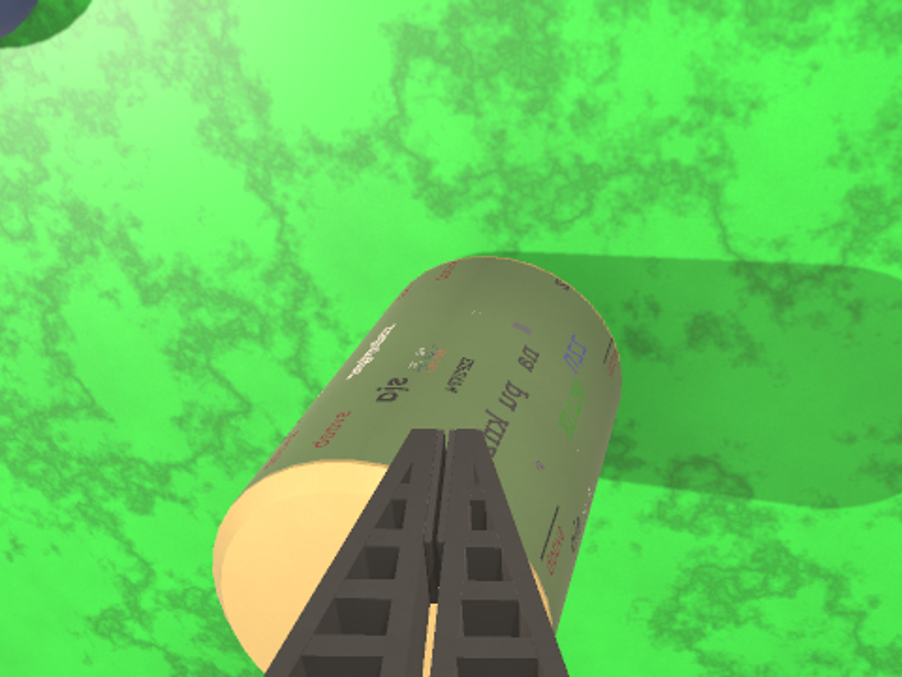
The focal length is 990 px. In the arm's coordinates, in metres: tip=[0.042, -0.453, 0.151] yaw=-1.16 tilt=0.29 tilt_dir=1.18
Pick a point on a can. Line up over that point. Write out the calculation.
Can: at (444, 375)
Going straight down, the gripper lands at: (590, 184)
Gap right in the image ~ -0.020 m
Gap up in the image ~ -0.022 m
Image right, in the arm's axes = (cos(yaw), sin(yaw)) = (cos(-1.16), sin(-1.16)) = (0.399, -0.917)
Image up, in the arm's axes = (-sin(yaw), cos(yaw)) = (0.917, 0.399)
Move = gap right * image right + gap up * image up = -0.020 * (0.399, -0.917) + (-0.022) * (0.917, 0.399) = (-0.028, 0.010) m
Goal = tip + move = (0.042, -0.453) + (-0.028, 0.010) = (0.014, -0.443) m
Length of the move = sqrt((-0.028)**2 + 0.010**2) = 0.030 m
Lined up before moving (within 0.02 m)? 0.030 >= 0.02, so no
